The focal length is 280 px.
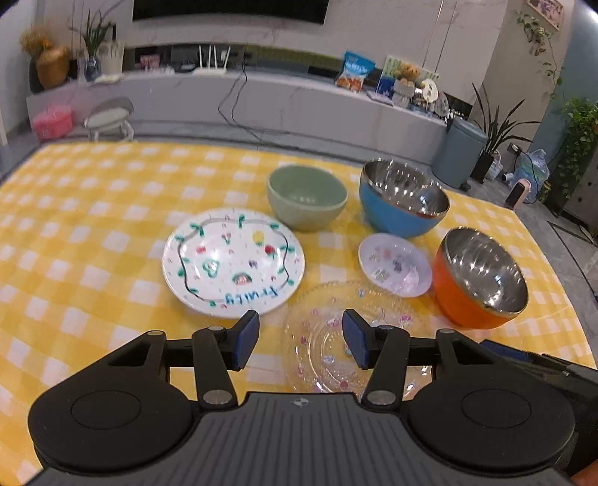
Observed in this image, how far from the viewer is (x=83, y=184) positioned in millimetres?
334

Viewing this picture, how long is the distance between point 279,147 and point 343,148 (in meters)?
0.385

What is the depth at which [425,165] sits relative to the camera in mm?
1628

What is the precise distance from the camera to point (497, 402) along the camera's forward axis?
4.7 centimetres

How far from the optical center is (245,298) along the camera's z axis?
0.254m

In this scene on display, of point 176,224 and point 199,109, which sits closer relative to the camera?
point 176,224

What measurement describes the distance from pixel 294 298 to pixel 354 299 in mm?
63

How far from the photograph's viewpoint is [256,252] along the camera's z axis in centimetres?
29.7

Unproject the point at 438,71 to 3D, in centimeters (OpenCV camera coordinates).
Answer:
(91.6, -117.7, 140.4)

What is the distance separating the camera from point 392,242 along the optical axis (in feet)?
1.121

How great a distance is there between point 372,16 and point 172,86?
1252 mm

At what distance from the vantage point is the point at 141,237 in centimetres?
28.7

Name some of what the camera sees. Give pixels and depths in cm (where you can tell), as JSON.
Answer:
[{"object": "bin", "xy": [462, 155], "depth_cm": 135.7}, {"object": "orange steel-lined bowl", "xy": [480, 279], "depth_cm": 28.5}, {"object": "clear glass plate", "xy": [329, 337]}, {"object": "small pale plate", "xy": [394, 264], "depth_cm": 32.7}, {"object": "low grey cabinet", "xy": [262, 101], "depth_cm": 139.7}, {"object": "blue steel-lined bowl", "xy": [404, 200]}]

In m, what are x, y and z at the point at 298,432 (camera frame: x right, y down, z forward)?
(0.000, 0.038, 0.049)

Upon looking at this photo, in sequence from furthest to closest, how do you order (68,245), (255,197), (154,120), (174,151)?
(154,120) > (174,151) > (255,197) > (68,245)

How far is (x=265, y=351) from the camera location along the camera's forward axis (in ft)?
0.743

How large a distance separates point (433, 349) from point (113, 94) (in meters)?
1.971

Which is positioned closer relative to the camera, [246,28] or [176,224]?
[176,224]
